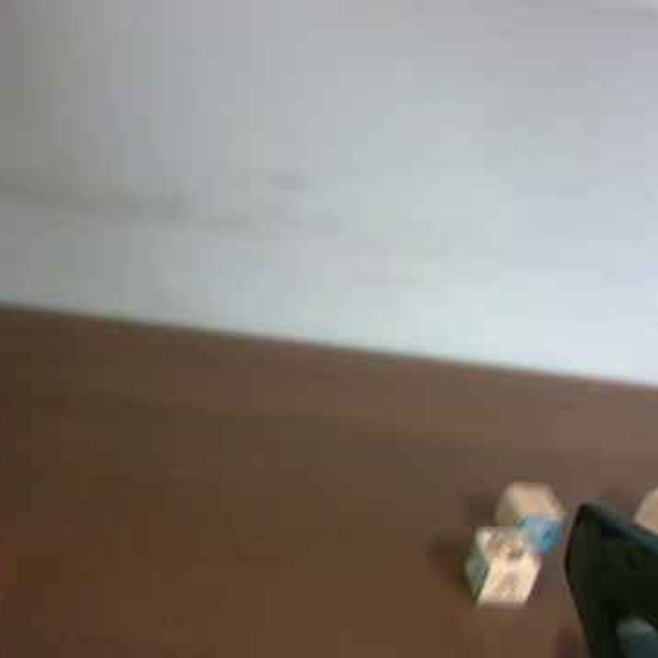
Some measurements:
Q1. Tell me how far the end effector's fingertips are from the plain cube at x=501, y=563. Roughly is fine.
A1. Around 30 cm

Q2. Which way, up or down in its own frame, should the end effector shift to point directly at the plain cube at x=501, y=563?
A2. Down

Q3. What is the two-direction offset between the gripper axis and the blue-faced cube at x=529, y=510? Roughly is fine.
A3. Right: 16 cm, down: 21 cm

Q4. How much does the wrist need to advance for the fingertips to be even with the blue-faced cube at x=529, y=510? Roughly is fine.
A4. Around 23 cm

